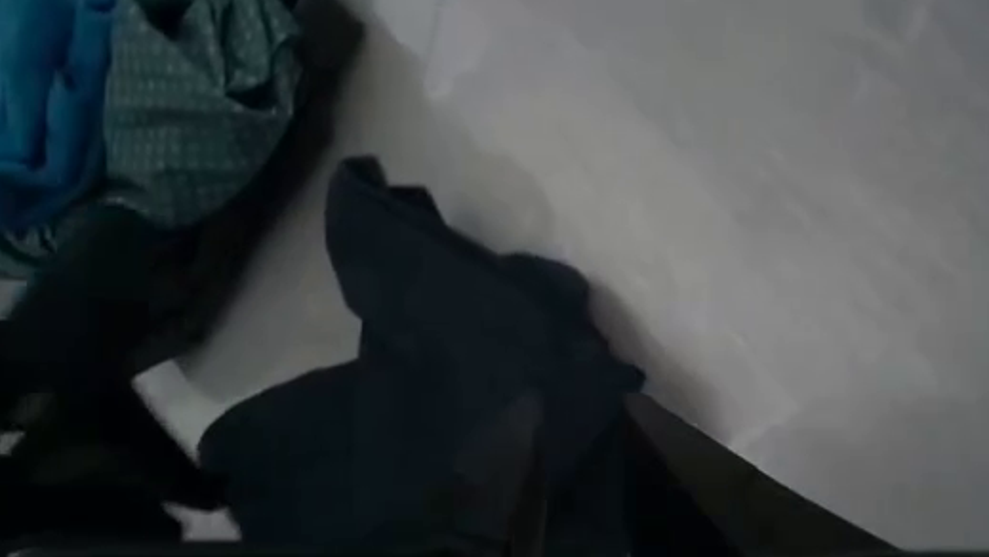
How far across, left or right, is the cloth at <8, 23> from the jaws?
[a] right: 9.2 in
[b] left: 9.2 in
b
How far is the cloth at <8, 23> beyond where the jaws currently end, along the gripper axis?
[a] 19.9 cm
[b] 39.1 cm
a
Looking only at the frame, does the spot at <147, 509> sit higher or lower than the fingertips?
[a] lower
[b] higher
a
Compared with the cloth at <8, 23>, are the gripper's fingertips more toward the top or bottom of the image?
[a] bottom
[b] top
a
